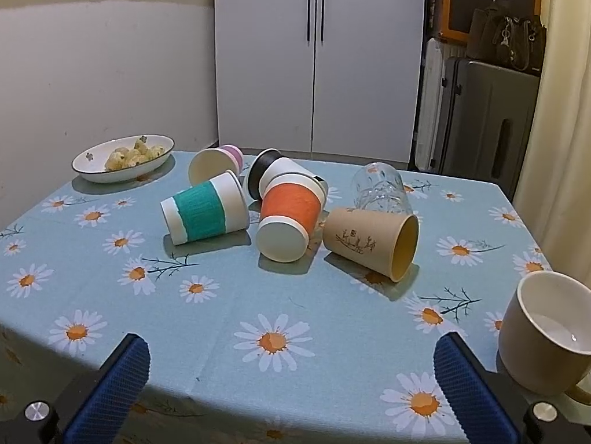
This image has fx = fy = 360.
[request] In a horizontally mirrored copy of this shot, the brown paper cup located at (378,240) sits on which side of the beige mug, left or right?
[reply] Right.
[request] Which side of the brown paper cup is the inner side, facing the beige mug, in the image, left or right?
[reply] Right.
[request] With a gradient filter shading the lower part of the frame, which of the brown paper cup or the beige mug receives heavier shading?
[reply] The beige mug.
